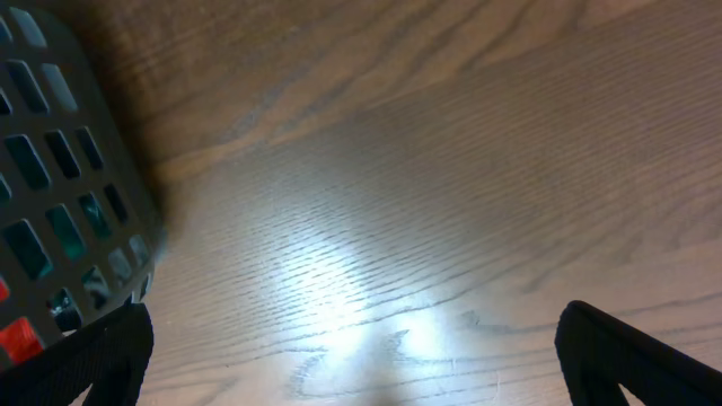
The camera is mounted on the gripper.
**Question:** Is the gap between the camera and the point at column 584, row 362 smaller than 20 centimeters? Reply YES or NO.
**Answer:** YES.

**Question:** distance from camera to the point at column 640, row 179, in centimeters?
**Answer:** 26.2 centimeters.

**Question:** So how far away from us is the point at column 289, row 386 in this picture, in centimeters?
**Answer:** 33.3 centimeters.

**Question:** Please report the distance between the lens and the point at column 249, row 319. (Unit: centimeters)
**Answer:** 31.2 centimeters.

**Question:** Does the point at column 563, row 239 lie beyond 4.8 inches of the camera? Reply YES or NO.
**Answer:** YES.

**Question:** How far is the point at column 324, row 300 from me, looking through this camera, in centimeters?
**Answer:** 30.3 centimeters.

